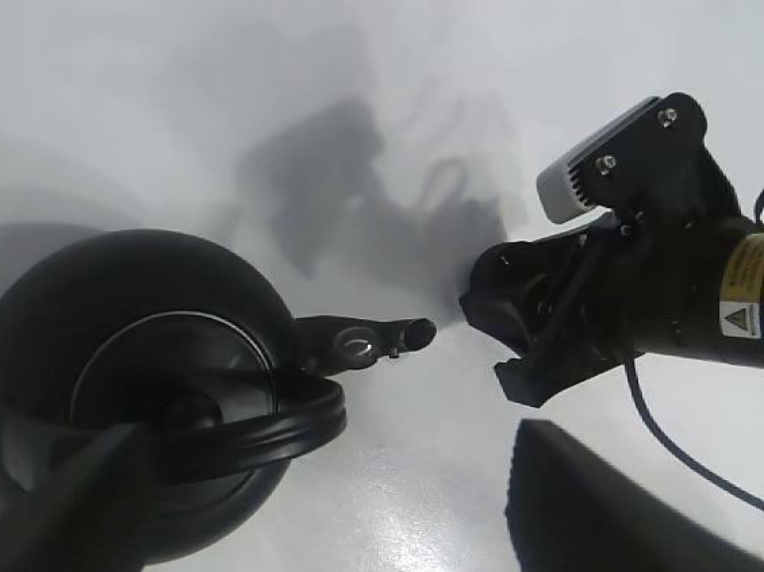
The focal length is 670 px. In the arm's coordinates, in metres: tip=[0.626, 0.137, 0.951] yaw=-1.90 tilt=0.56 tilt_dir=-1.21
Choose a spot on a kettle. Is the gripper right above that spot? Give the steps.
Kettle: at (122, 377)
Where the gripper would land: (165, 379)
Offset right in the image ≈ -0.014 m
Offset up in the image ≈ 0.001 m
Image right, in the arm's axes = (cos(yaw), sin(yaw)) = (cos(-1.90), sin(-1.90)) = (-0.323, -0.946)
Image up, in the arm's axes = (-sin(yaw), cos(yaw)) = (0.946, -0.323)
Move = offset right × image right + offset up × image up = -0.014 × (-0.323, -0.946) + 0.001 × (0.946, -0.323) = (0.005, 0.013) m
Goal = tip + move = (0.626, 0.137) + (0.005, 0.013) = (0.631, 0.150) m
Length of the move = √(0.005² + 0.013²) = 0.014 m
Lined up (within 0.02 m)? 0.014 < 0.02, so yes
